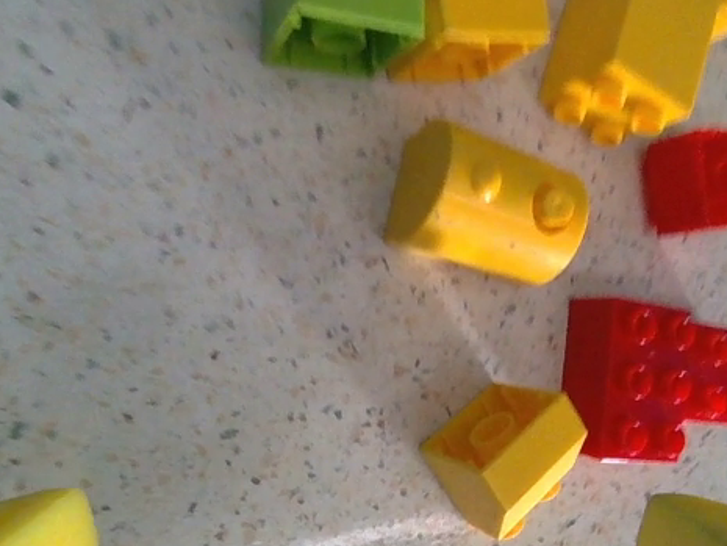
0.7 in wide hole, the yellow lego at (479, 205) pass or not
Format: JSON
Answer: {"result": false}
Give me a length estimate for the yellow lego at (479, 205). Use inches. Roughly is fine. Format: JSON
Answer: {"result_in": 2}
Depth to the yellow lego at (479, 205), please. Use inches. Roughly is fine. Format: JSON
Answer: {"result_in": 6}
